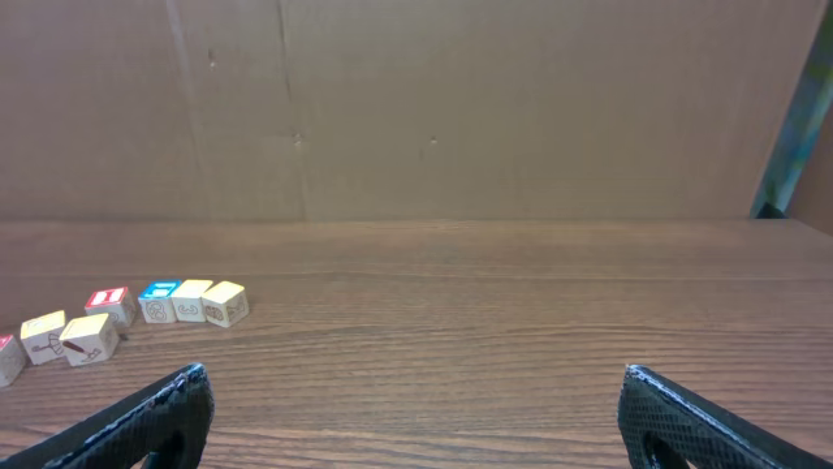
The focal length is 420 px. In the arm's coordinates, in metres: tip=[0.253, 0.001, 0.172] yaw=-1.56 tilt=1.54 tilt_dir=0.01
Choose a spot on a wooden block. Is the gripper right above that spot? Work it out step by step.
Wooden block: at (42, 330)
Going straight down, the gripper lands: below the image
Error right in the image ≈ -0.322 m
Error up in the image ≈ 0.211 m
Image right, in the arm's axes = (cos(yaw), sin(yaw)) = (cos(-1.56), sin(-1.56)) = (0.011, -1.000)
Image up, in the arm's axes = (-sin(yaw), cos(yaw)) = (1.000, 0.011)
Move = error right × image right + error up × image up = -0.322 × (0.011, -1.000) + 0.211 × (1.000, 0.011) = (0.207, 0.324) m
Goal = tip + move = (0.253, 0.001) + (0.207, 0.324) = (0.460, 0.325) m
Length of the move = √(0.207² + 0.324²) = 0.384 m
Lined up (within 0.02 m)? 0.384 ≥ 0.02, so no
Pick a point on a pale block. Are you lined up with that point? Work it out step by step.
Pale block: at (91, 336)
Going straight down, the gripper lands: below the image
Error right in the image ≈ -0.278 m
Error up in the image ≈ 0.207 m
Image right, in the arm's axes = (cos(yaw), sin(yaw)) = (cos(-1.56), sin(-1.56)) = (0.011, -1.000)
Image up, in the arm's axes = (-sin(yaw), cos(yaw)) = (1.000, 0.011)
Move = error right × image right + error up × image up = -0.278 × (0.011, -1.000) + 0.207 × (1.000, 0.011) = (0.204, 0.280) m
Goal = tip + move = (0.253, 0.001) + (0.204, 0.280) = (0.457, 0.281) m
Length of the move = √(0.204² + 0.280²) = 0.346 m
Lined up (within 0.02 m)? 0.346 ≥ 0.02, so no
